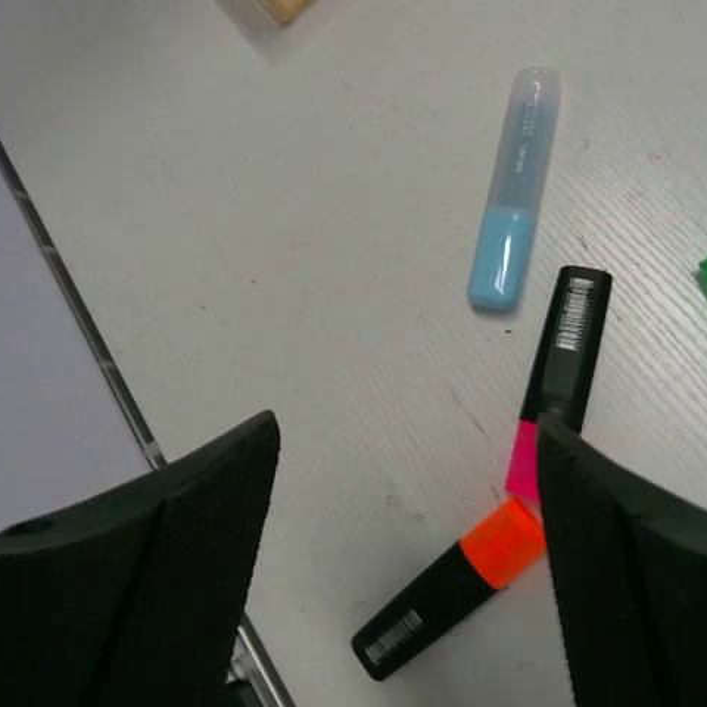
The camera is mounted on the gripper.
Any idea how wide the light-blue marker is?

2.3 centimetres

What's the depth of the light-blue marker in this frame?

26.4 centimetres

